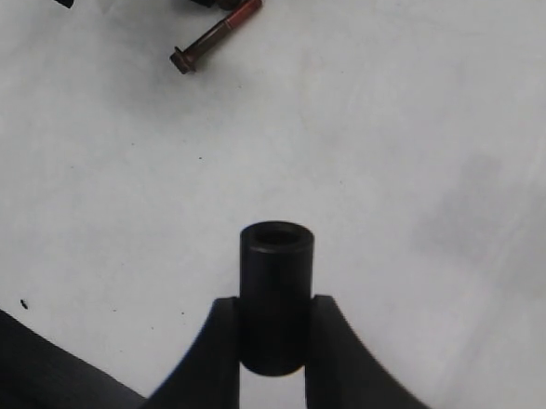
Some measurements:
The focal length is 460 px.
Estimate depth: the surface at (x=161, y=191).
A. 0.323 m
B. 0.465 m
A
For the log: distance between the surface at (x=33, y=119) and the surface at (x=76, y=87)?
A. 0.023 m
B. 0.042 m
B
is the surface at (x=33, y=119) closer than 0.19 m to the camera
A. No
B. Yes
A
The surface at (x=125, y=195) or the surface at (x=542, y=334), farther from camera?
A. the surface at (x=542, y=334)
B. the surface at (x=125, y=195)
B
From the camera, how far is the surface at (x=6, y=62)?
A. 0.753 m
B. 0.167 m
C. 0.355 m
C
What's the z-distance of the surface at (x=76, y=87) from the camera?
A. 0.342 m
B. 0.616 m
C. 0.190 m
A
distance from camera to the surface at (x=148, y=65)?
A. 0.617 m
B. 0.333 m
B
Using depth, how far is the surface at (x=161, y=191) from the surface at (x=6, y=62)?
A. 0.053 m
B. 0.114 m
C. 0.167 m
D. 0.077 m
C
